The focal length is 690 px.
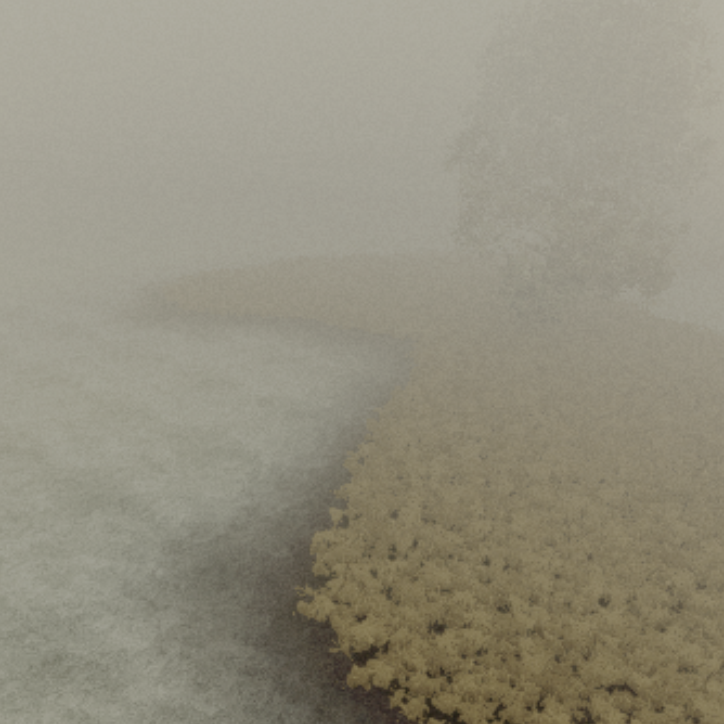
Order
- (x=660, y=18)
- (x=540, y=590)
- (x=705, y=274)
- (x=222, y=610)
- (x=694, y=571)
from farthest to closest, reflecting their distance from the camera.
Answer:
(x=705, y=274) → (x=660, y=18) → (x=694, y=571) → (x=540, y=590) → (x=222, y=610)

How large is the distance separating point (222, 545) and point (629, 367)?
24878 millimetres

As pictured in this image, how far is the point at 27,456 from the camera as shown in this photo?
72.8 feet

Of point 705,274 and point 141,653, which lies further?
point 705,274

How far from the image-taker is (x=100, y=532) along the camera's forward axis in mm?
18371

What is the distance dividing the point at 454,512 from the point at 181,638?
9125 millimetres

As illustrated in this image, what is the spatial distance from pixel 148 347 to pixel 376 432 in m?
14.3

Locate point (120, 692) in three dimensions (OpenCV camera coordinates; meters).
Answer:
(-4.99, 6.82, 12.96)

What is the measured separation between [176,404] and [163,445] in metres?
4.00

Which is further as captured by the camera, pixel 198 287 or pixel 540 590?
pixel 198 287

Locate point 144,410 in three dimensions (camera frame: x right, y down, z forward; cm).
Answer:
(-883, 200, 2695)

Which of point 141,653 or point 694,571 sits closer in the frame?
point 141,653

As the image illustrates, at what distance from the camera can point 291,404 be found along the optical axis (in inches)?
1143

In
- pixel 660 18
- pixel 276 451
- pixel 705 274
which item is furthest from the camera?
pixel 705 274

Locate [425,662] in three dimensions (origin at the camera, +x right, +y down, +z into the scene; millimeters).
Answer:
(1352, 6535, 14569)

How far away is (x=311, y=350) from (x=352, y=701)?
949 inches
